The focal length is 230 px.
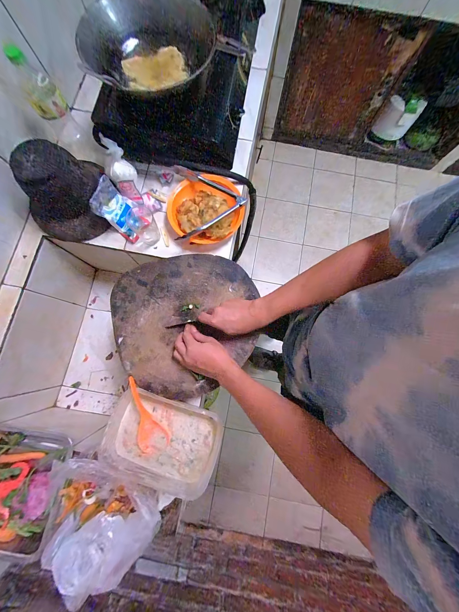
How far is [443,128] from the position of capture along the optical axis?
4.581 feet

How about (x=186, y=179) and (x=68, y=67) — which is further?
(x=68, y=67)

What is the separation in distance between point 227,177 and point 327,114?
1294 mm

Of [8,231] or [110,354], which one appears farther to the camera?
[110,354]

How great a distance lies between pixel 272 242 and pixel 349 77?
88.9cm

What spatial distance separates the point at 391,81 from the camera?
1.22 metres

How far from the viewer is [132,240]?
0.63 meters

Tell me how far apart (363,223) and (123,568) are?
1858 millimetres

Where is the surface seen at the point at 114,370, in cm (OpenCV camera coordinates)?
(-43.6, 24.5, 85.5)

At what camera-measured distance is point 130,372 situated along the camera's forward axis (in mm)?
524

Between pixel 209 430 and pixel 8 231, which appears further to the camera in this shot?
pixel 8 231

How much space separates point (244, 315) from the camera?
46.7cm

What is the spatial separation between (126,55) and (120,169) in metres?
0.25

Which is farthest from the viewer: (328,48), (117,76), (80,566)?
(328,48)

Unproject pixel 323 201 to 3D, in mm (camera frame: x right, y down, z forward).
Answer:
(635, -709, 1521)

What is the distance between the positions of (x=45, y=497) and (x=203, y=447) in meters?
0.34

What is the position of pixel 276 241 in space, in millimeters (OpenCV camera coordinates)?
(307, -424, 1477)

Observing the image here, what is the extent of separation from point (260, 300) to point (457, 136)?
6.359 feet

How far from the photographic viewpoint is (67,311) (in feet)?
2.54

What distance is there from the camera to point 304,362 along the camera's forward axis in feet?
1.48

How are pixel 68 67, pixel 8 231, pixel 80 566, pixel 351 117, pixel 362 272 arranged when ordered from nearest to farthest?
pixel 362 272 → pixel 80 566 → pixel 8 231 → pixel 68 67 → pixel 351 117

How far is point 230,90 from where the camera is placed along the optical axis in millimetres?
603

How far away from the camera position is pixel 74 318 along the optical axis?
2.650 feet
